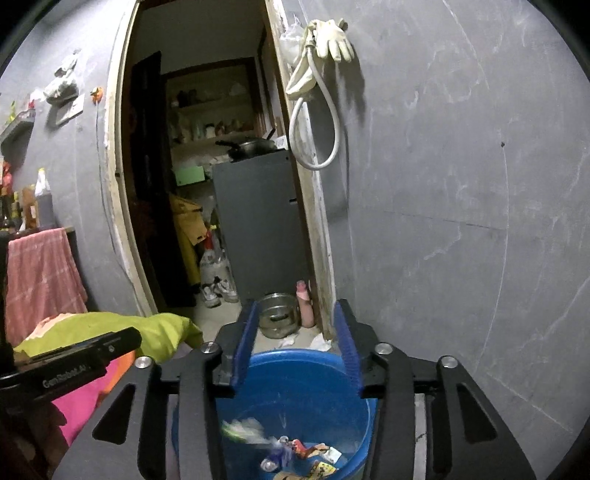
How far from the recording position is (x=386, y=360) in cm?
6.9

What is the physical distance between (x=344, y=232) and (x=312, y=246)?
0.451 ft

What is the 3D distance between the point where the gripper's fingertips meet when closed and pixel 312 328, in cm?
101.0

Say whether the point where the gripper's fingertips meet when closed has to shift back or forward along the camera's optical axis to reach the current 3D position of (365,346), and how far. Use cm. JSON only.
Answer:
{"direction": "back", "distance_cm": 5.1}

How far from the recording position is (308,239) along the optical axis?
2.922ft

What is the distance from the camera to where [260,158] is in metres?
1.085

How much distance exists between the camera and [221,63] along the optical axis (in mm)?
1594

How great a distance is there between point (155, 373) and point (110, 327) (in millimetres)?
346

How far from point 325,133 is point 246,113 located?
57.05 inches

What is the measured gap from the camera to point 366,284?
2.615 feet

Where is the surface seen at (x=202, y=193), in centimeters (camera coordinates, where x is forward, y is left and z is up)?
(177.2, 75.9, 44.1)

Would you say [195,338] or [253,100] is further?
[253,100]

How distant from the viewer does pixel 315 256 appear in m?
0.880

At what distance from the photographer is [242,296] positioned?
1.176m

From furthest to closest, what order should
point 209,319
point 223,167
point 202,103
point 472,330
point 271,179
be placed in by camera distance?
point 202,103 → point 209,319 → point 271,179 → point 223,167 → point 472,330

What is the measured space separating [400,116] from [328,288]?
0.670 m

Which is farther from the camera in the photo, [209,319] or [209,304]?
[209,304]

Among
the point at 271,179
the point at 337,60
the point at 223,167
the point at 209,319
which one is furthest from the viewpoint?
the point at 209,319

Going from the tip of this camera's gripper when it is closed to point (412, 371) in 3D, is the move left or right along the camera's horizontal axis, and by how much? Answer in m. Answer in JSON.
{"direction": "right", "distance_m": 0.040}

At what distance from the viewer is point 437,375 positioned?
2.37 inches

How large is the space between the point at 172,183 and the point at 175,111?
2.462 ft

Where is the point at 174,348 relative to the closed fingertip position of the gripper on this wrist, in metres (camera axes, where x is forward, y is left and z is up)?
(0.132, 0.165, -0.105)

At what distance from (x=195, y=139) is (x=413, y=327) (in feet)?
6.826

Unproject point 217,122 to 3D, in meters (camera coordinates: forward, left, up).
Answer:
(1.777, 0.688, 1.135)

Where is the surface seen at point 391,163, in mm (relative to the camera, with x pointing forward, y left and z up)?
(523, -256, 213)

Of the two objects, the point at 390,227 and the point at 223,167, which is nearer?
the point at 390,227

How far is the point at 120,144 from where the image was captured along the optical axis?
616 millimetres
